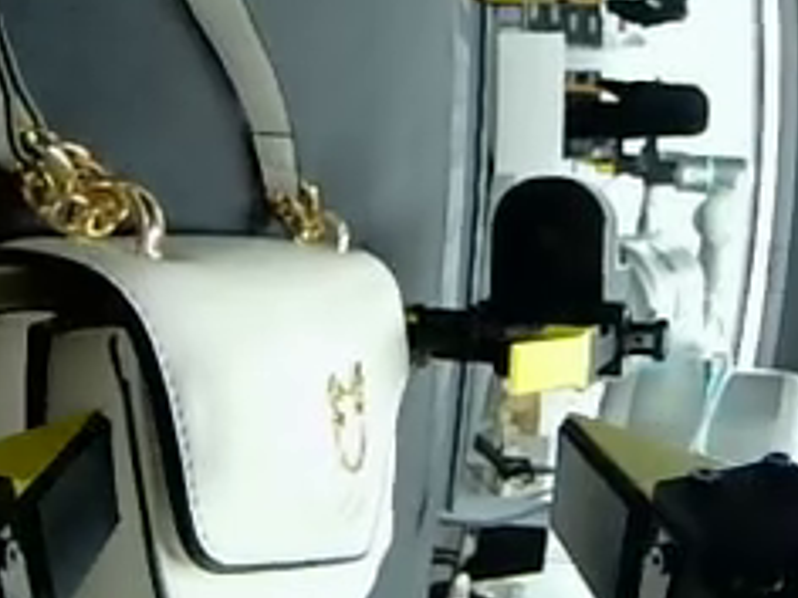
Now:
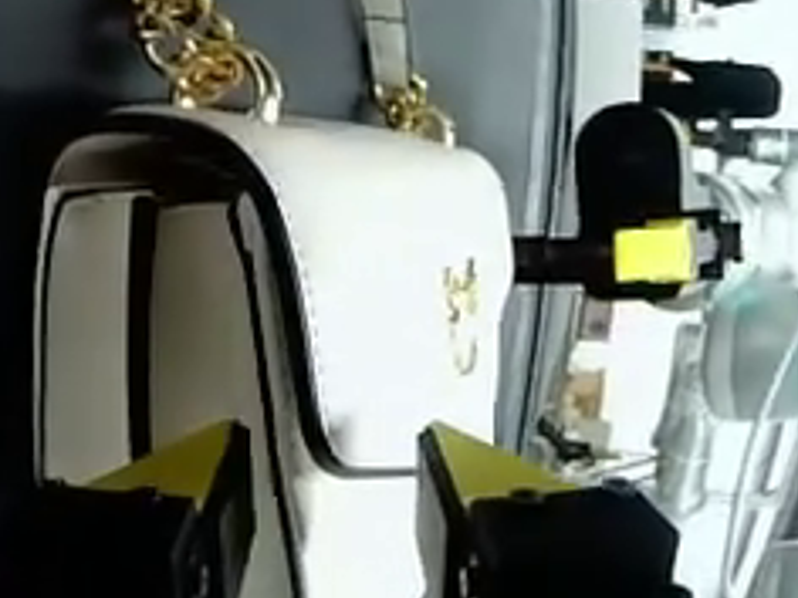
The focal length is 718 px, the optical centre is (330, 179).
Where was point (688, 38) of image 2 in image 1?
[615, 58]
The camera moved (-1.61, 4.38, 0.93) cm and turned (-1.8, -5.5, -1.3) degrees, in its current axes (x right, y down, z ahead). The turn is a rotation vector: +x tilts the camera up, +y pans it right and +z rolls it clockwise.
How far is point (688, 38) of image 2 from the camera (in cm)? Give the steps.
Match in image 1: (615, 58)
Lens distortion: too large to triangulate
Depth by eye ≈ 476.2 cm
